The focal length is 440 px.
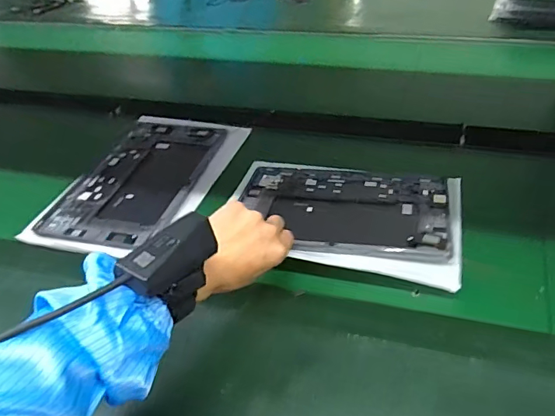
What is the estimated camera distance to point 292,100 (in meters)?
1.184

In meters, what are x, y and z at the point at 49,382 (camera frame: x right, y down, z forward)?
(-0.124, 0.097, 0.252)

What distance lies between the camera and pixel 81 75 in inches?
100.97

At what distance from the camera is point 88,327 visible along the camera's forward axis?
27.9cm

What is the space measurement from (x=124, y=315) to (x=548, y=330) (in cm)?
38.2

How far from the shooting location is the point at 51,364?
0.851ft

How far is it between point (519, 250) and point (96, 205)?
0.538 m

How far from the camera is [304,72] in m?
1.130

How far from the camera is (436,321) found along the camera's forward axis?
40.5cm

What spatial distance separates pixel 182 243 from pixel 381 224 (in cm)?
25.7

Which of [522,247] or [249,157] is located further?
[249,157]

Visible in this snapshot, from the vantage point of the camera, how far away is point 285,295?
18.01 inches

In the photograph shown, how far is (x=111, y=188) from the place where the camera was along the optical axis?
653 mm

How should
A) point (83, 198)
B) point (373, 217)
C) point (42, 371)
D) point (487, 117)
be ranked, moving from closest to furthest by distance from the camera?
point (42, 371) < point (373, 217) < point (83, 198) < point (487, 117)

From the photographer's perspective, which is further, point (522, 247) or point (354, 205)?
point (354, 205)

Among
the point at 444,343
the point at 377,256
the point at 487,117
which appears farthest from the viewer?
the point at 487,117

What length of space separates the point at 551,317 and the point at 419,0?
3.460 feet

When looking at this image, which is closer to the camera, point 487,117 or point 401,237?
point 401,237

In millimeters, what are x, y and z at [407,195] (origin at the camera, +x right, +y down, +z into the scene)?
(163, -14, 541)

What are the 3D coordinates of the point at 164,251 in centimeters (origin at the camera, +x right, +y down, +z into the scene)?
(-7.6, 3.1, 31.2)

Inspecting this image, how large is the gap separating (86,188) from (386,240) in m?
0.431

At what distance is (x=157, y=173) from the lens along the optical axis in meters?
0.662

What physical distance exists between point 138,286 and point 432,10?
1.184 m
